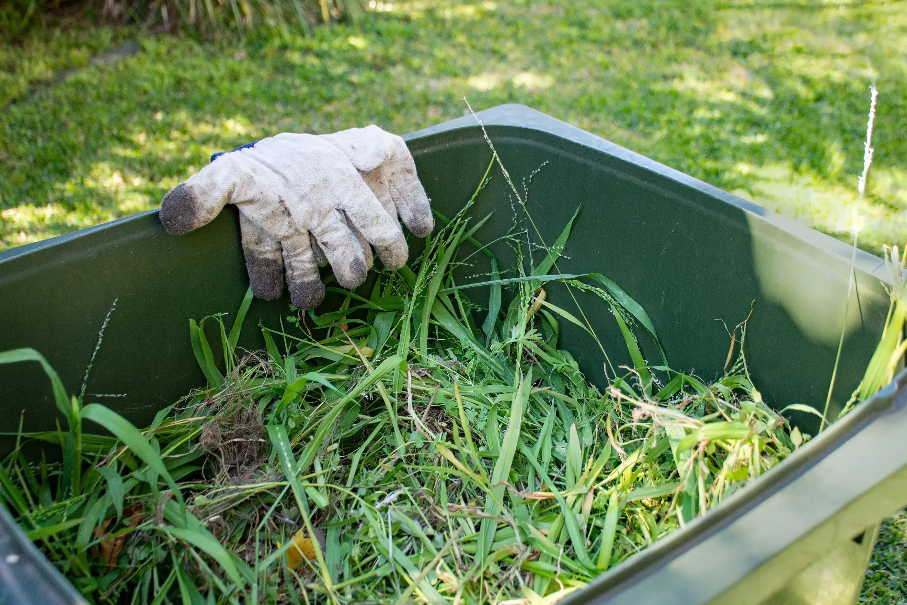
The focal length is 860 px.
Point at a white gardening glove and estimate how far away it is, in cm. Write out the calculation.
Position in the image: (292, 214)
Edges: (178, 185), (406, 249)
Apparent span = √((406 − 178)² + (249 − 185)²) = 237 px
Real span ≈ 18.9 cm
Depth = focal length × real span / apparent span = 860 × 18.9 / 237 = 68.6 cm
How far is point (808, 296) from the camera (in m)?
0.600
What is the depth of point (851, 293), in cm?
57.2
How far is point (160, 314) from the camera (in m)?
0.659
